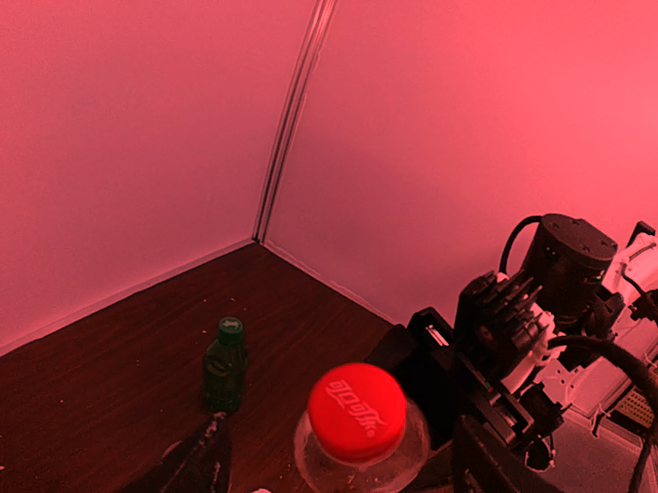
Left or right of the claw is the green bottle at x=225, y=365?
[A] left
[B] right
[A] left
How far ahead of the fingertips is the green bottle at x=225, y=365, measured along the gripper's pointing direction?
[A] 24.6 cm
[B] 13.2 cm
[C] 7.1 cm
[A] 24.6 cm
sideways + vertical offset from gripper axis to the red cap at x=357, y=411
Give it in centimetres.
0.4 cm to the right, 0.7 cm up.
